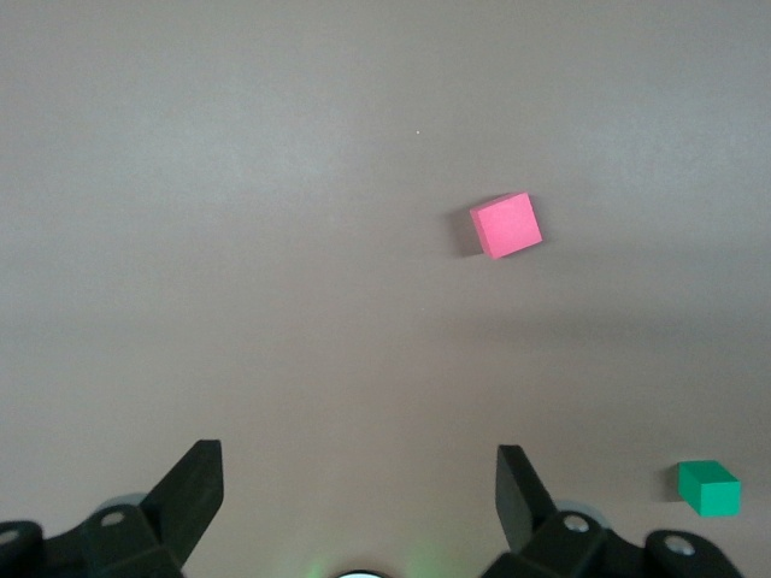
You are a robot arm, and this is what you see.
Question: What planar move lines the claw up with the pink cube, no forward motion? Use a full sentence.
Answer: To center the pink cube on the tool axis, the gripper moves 5.5 inches to the right and 4.4 inches up.

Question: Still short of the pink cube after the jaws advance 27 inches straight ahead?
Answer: no

